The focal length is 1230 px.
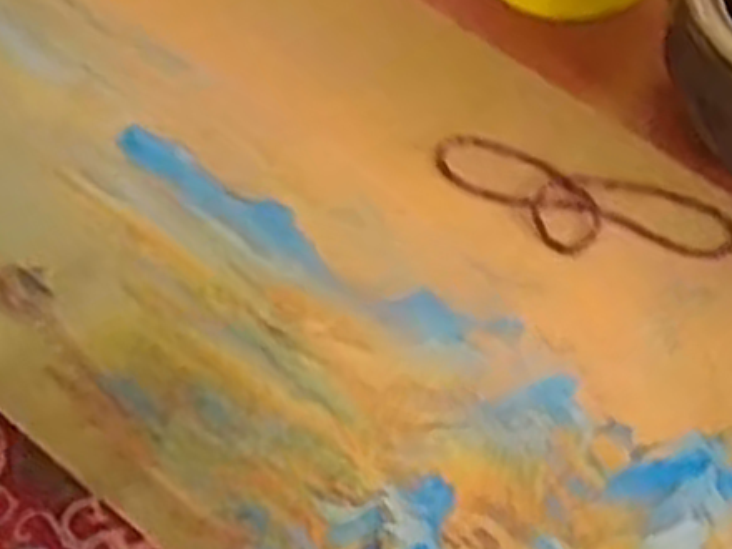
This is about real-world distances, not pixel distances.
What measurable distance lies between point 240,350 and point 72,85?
18.2 cm

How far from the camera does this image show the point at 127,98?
2.182 feet

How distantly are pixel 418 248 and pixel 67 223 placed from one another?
0.172 m

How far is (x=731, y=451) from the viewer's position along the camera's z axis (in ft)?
1.761

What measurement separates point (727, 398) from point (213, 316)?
0.796 feet

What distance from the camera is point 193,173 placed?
0.640 m

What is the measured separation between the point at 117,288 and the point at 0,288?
5.3 cm

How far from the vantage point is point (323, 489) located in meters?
0.555

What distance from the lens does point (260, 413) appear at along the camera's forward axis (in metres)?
0.575

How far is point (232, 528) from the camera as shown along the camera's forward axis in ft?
1.823

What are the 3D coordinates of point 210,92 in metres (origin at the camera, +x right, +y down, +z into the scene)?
(-0.078, -0.095, 0.660)

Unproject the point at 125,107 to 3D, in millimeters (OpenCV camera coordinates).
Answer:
(-120, -87, 663)

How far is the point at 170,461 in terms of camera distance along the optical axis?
57.1 centimetres

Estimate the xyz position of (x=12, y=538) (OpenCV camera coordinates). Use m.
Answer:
(-0.225, 0.171, 0.877)

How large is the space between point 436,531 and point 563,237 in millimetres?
154

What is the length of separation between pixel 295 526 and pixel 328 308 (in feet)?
0.335

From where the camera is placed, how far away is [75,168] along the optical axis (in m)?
0.651

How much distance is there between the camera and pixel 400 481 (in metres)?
0.551
